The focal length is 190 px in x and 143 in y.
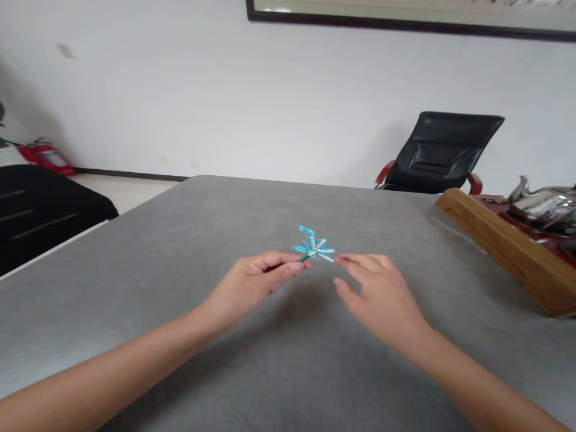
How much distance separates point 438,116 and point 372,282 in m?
1.683

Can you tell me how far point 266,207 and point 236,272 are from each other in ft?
1.264

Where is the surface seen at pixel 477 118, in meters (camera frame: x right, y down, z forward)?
(1.250, -0.846, 1.069)

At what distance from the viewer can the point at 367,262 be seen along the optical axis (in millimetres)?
248

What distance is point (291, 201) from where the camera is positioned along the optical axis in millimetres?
615

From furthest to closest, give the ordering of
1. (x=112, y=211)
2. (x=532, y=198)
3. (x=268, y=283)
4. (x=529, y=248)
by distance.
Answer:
(x=112, y=211) > (x=532, y=198) > (x=529, y=248) > (x=268, y=283)

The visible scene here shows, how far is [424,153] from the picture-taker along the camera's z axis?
1332 millimetres

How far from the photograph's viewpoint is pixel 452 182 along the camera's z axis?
1316 mm

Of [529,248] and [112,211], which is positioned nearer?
[529,248]

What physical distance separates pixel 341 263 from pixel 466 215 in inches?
18.79

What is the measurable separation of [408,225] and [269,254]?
0.447 m

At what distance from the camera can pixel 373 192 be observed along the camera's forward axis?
682 mm

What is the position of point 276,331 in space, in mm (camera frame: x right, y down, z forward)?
(-15, 216, 269)

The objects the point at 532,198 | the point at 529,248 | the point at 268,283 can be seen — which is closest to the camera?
the point at 268,283

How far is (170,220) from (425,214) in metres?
0.746

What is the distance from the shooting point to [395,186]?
1.619 metres

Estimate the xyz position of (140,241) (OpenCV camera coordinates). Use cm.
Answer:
(-33.0, 7.5, 46.8)

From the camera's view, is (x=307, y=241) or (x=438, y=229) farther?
(x=438, y=229)

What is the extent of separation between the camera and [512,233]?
35.7cm

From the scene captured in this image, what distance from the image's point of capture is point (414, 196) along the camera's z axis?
0.645m

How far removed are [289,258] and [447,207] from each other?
0.611 meters

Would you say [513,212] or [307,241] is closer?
[307,241]

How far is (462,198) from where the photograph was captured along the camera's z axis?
49.7 centimetres
